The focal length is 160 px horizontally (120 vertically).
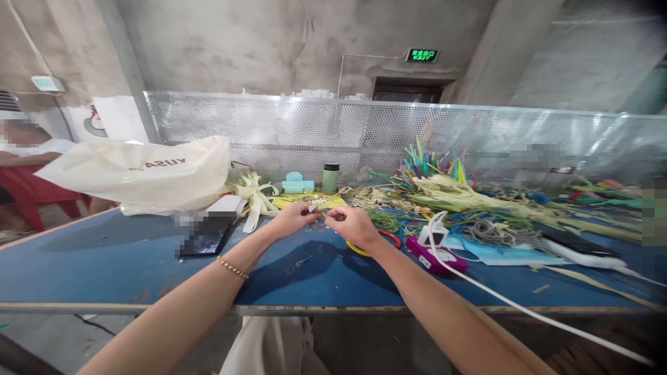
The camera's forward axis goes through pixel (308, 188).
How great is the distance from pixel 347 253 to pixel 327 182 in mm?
432

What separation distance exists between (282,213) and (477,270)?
0.400 metres

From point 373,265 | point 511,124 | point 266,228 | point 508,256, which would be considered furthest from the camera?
point 511,124

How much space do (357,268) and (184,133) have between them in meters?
0.866

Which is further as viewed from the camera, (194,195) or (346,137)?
(346,137)

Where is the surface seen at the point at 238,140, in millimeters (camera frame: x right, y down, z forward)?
(-300, -273, 698)

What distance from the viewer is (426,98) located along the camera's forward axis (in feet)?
7.428

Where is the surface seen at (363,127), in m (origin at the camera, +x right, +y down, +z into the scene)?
(0.245, -0.358, 0.722)

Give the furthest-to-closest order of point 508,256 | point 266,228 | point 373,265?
point 508,256 → point 373,265 → point 266,228

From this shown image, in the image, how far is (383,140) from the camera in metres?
0.735

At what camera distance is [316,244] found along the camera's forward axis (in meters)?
0.372

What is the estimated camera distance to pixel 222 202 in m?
0.489

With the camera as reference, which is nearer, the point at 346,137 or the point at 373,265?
the point at 373,265

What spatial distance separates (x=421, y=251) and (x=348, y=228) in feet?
0.596

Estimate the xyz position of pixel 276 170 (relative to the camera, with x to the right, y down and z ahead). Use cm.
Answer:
(-14.9, -11.6, 76.9)

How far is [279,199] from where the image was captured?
63.9cm

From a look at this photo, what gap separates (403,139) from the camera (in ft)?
2.351

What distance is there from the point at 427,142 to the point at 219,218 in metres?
0.903

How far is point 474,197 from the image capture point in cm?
55.3

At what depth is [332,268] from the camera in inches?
11.87

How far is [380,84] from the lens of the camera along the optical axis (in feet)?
6.739

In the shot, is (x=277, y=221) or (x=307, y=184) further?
(x=307, y=184)

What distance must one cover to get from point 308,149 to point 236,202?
0.428 metres
